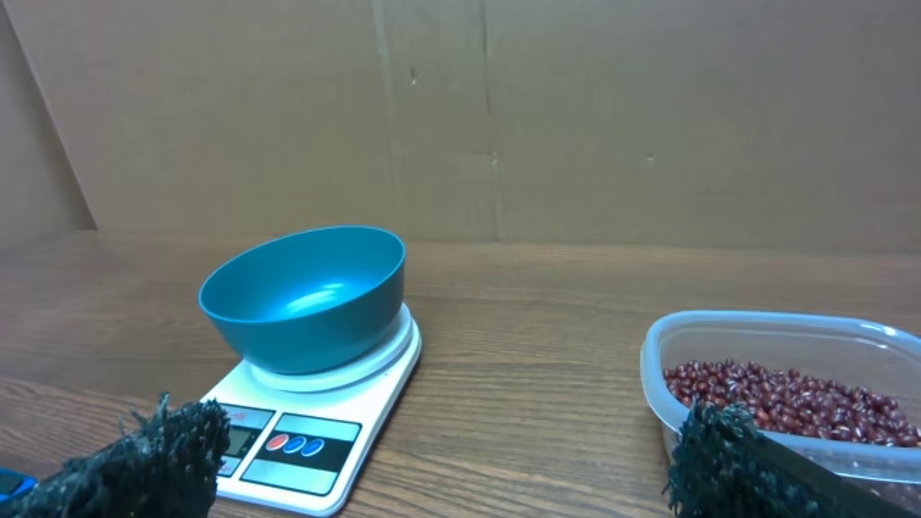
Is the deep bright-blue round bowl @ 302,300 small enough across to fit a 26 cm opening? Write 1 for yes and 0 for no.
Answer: 1
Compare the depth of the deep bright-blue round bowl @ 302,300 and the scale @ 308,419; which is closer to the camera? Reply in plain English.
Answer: Out of the deep bright-blue round bowl @ 302,300 and the scale @ 308,419, closest to the camera is the scale.
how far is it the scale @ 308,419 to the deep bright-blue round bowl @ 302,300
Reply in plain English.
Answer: A straight line from the scale @ 308,419 to the deep bright-blue round bowl @ 302,300 would be 14.4 cm long.
